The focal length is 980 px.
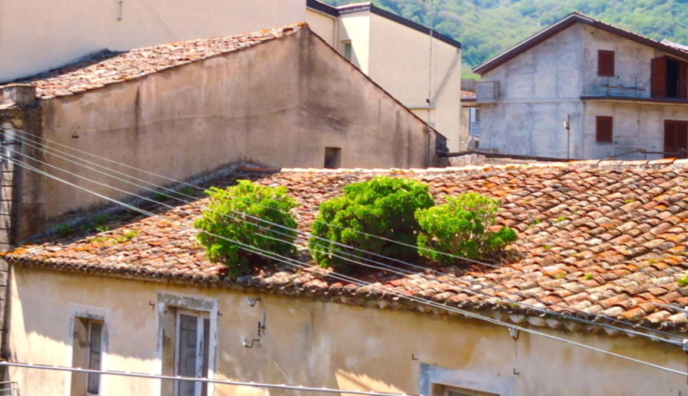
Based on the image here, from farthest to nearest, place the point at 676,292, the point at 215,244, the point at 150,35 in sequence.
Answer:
the point at 150,35 > the point at 215,244 > the point at 676,292

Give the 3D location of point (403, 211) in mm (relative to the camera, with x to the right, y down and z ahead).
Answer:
(777, 173, 12750)

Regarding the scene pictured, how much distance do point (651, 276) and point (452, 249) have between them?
2689mm

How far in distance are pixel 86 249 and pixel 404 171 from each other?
18.6ft

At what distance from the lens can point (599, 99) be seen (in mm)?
39469

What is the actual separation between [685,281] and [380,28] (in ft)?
79.6

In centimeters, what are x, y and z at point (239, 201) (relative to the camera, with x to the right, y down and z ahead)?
(-150, 6, 1403)

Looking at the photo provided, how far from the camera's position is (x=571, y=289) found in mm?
10391

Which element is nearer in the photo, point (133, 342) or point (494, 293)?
point (494, 293)

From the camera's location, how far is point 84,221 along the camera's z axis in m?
18.1

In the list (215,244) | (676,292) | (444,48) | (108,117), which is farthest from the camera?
(444,48)

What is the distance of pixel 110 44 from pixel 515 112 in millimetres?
23008

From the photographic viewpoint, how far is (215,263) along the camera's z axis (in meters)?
14.3

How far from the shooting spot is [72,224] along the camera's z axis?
17.9m

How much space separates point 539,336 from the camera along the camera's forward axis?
34.3 feet

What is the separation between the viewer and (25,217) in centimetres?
1750

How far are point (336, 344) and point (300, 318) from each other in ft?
2.40

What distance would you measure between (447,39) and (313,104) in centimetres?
1608

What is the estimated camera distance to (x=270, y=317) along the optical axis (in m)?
13.6

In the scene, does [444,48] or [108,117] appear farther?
[444,48]

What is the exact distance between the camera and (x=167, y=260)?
49.1 ft

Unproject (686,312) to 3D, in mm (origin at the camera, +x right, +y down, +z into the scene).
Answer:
(3162, 1055, 9039)

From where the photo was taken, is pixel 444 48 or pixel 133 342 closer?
pixel 133 342
